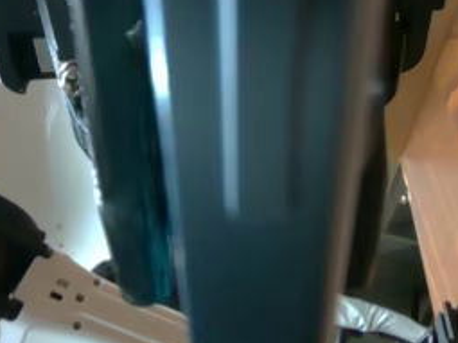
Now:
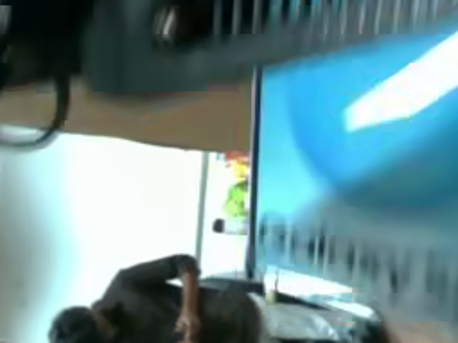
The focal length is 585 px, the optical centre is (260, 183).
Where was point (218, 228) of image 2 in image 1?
hidden
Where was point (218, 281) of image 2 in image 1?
hidden
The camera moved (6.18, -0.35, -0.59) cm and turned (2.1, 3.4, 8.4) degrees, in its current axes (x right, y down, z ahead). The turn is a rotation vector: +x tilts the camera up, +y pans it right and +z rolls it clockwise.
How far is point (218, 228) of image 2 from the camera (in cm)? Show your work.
In image 1: hidden, so can't triangulate
Depth ≈ 247.3 cm
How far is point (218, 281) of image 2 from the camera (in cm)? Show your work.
In image 1: hidden, so can't triangulate
Depth ≈ 234.5 cm
